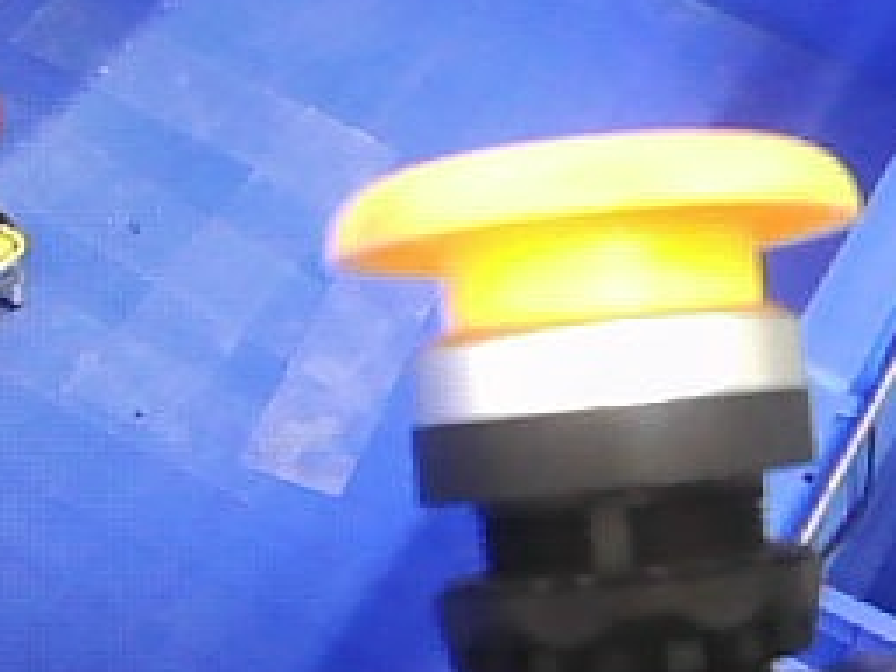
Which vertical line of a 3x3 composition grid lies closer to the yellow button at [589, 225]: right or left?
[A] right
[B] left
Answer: A
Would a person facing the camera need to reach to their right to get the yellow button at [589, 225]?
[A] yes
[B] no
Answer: B
